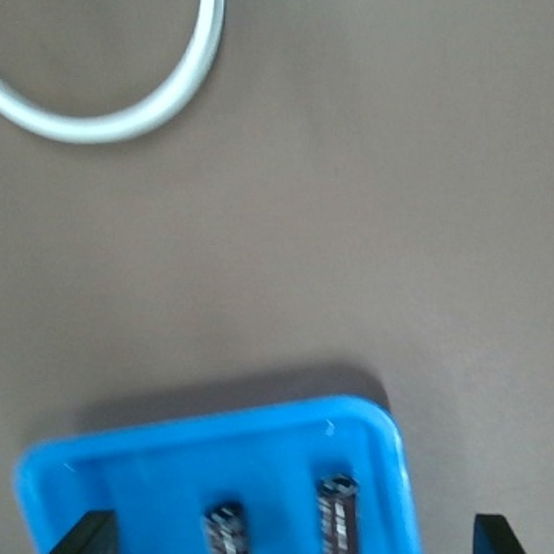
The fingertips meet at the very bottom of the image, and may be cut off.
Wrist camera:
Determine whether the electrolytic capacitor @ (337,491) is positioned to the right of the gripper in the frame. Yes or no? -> yes
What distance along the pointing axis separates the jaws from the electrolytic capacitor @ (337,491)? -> approximately 23.5 centimeters
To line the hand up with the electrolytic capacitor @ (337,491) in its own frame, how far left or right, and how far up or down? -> 1.2 centimeters to the right / 7.5 centimeters down
